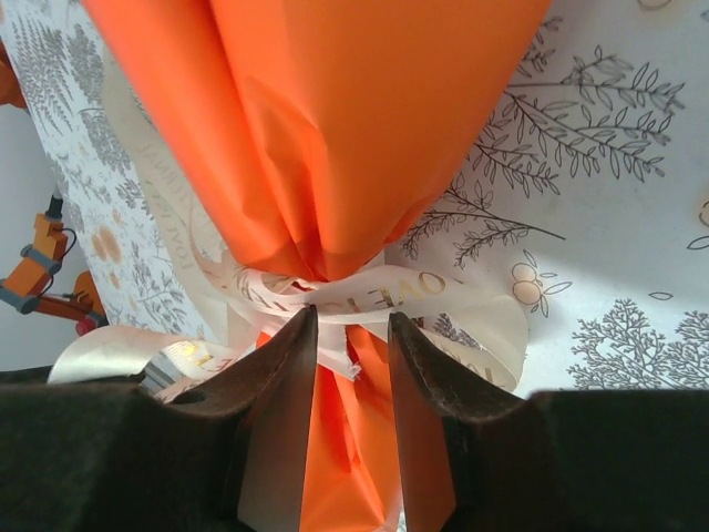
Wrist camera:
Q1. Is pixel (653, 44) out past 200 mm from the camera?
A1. Nope.

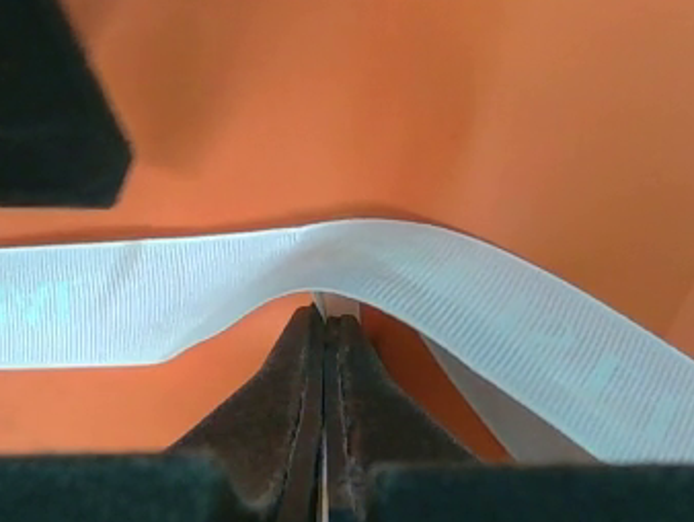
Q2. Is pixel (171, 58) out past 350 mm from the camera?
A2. Nope.

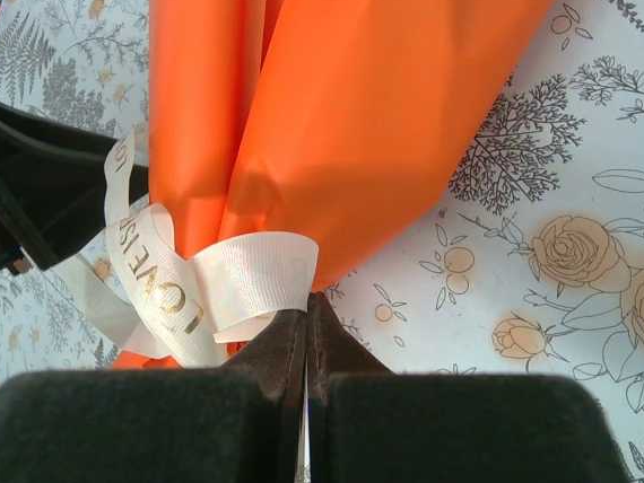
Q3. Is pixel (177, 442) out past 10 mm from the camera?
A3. Yep.

